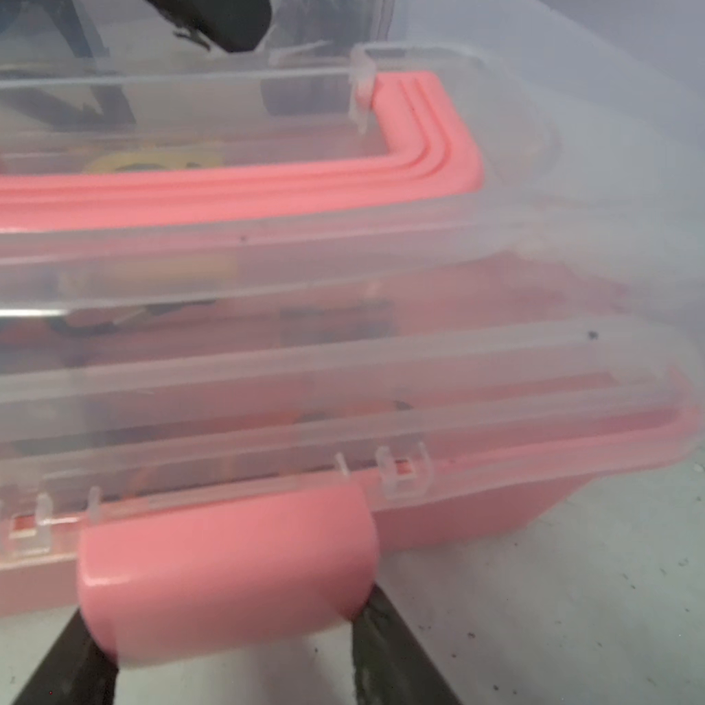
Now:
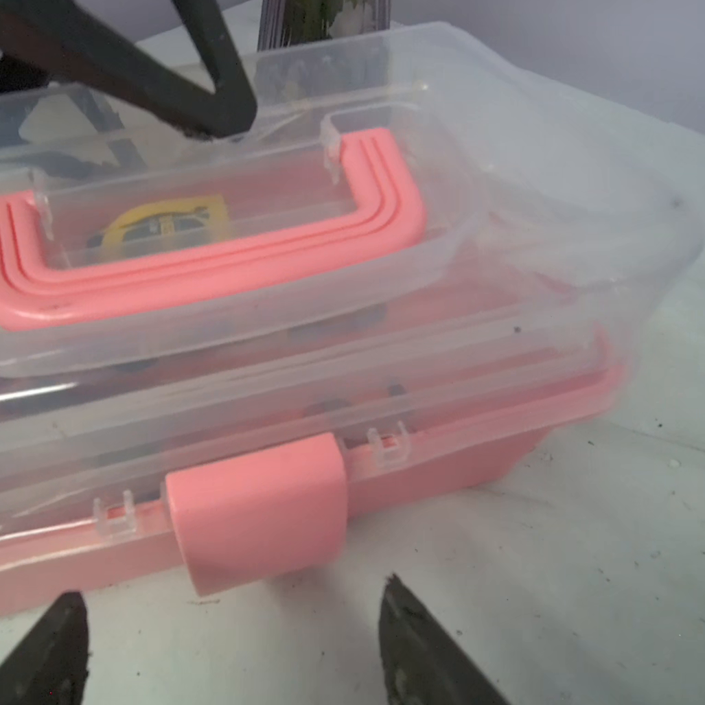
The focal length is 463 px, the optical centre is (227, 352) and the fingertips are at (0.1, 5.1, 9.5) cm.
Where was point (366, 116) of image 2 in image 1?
[408, 57]
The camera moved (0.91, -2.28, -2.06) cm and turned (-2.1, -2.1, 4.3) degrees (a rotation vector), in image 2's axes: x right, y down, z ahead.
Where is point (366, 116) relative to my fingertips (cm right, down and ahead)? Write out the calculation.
Same point in image 1: (408, 57)
Lens distortion: small
Corrected for the turn = (408, 57) rotated by (2.1, 2.1, -4.3) degrees = (408, 14)
Disparity in y = 14 - 116 = -102 px
Pixels from centre = 14 - 352 = -338 px
Depth = (focal length · move down - pixels from centre · move ahead) / disparity = (463 · (-2.28) - (-338) · (-2.06)) / (-102) = (-1055.64 - 696.28) / (-102) = -1751.92 / (-102) = 17.2 cm
Right of the camera ≈ 5.2 cm
Down from the camera ≈ -8.2 cm
Offset = (right, down, depth) - fingertips = (5.2, -8.2, 17.2) - (0.1, 5.1, 9.5) = (5.1, -13.3, 7.7) cm
Would the fingertips close on that exact spot? no
